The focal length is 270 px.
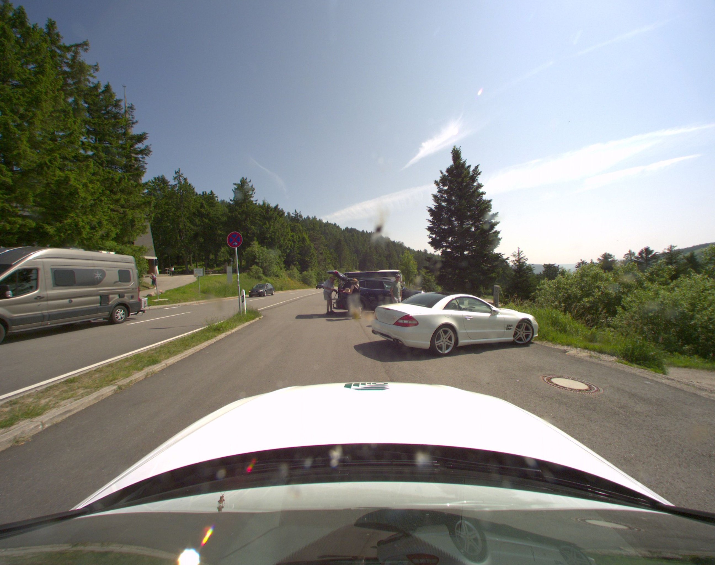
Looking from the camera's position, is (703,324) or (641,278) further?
(641,278)

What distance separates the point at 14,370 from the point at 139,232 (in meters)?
28.1

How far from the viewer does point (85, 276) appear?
898 cm

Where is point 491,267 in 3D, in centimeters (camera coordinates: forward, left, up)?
(1976, -953, 97)

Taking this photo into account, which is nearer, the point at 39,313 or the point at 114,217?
the point at 39,313

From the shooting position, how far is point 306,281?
71975 mm

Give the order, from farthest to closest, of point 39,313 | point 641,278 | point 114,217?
point 114,217
point 641,278
point 39,313

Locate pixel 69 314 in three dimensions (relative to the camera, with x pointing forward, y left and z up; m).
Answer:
(8.27, 9.05, -1.04)

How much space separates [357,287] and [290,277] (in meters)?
57.3

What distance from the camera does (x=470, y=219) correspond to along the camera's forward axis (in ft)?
63.2

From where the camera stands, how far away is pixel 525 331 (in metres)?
6.84

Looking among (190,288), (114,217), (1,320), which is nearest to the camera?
(1,320)

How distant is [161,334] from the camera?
769 centimetres

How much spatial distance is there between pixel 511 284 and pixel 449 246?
11.8 metres

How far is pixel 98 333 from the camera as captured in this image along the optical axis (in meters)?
8.15

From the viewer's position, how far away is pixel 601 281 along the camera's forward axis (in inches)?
741

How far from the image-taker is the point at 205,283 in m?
33.5

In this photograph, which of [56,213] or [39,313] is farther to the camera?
[56,213]

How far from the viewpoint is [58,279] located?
7995mm

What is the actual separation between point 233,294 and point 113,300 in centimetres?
2343

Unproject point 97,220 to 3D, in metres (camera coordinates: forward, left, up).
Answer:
(20.44, 20.22, 4.60)

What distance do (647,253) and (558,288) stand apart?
293ft

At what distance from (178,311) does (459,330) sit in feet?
50.5
